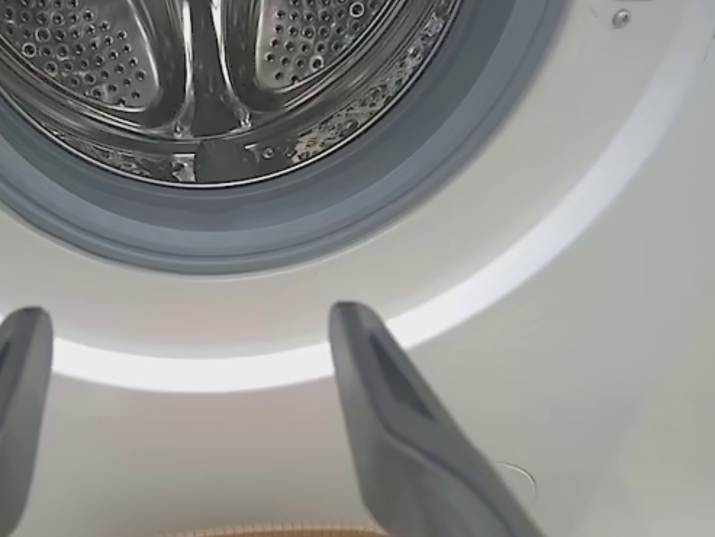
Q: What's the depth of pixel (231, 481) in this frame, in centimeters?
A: roughly 45.2 cm
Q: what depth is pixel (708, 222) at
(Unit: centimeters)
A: roughly 41.5 cm
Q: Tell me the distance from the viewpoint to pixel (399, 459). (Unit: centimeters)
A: roughly 7.9 cm
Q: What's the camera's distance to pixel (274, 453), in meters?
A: roughly 0.446 m
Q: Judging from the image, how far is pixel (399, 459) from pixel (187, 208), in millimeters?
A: roughly 313 mm
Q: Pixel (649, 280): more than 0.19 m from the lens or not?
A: yes
